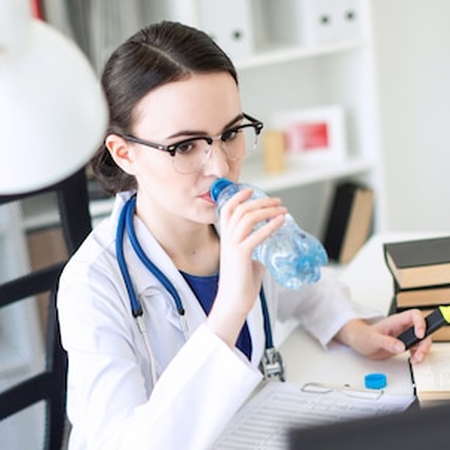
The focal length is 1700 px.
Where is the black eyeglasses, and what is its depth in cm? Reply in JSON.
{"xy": [205, 144], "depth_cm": 202.7}
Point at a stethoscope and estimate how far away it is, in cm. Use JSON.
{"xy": [135, 306], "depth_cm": 204.8}
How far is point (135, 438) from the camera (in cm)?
188.3
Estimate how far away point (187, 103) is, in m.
2.02
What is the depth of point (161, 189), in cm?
206.0
